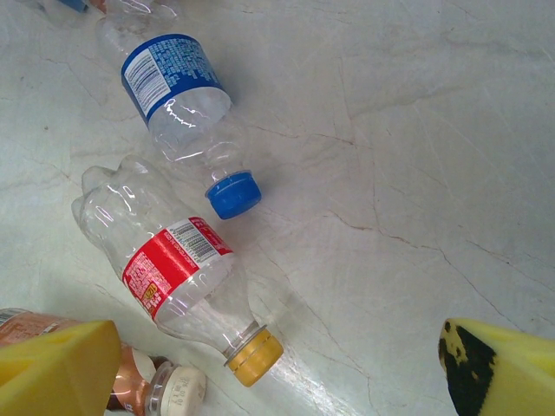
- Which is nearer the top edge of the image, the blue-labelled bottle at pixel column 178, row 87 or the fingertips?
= the blue-labelled bottle at pixel column 178, row 87
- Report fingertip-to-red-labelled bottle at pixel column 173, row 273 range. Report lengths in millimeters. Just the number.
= 103
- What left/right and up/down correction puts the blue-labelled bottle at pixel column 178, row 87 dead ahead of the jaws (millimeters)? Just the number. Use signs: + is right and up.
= [-57, 49]
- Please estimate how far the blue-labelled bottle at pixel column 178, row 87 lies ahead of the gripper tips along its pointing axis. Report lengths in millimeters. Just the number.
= 139
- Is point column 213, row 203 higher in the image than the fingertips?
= yes
